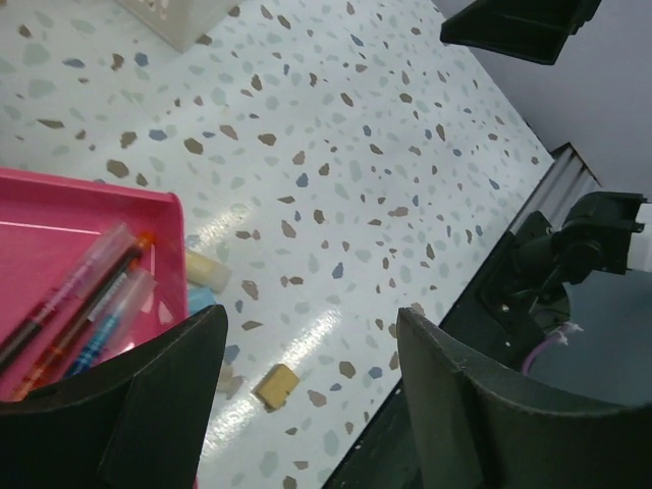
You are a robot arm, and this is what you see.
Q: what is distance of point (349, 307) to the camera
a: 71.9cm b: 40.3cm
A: b: 40.3cm
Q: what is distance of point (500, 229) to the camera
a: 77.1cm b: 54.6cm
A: b: 54.6cm
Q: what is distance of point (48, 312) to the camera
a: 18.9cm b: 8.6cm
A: a: 18.9cm
